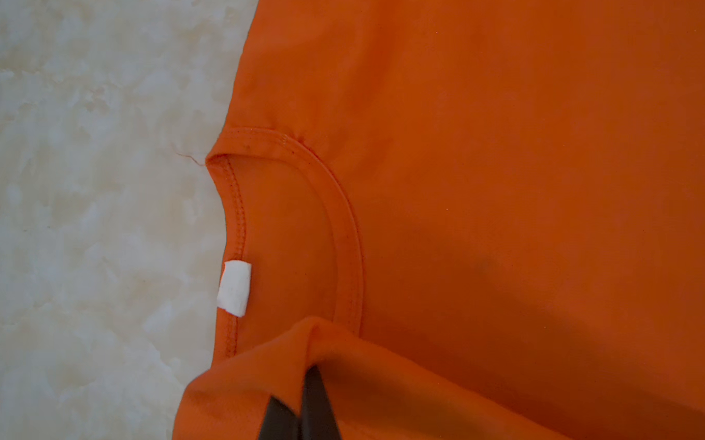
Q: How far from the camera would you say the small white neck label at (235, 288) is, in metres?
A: 0.178 m
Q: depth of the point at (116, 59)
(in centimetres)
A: 21.2 cm
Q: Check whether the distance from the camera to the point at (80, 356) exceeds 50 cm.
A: No
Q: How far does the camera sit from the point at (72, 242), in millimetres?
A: 210 mm
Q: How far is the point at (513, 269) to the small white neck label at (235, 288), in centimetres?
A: 12.9 cm
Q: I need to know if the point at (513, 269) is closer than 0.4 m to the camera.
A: Yes
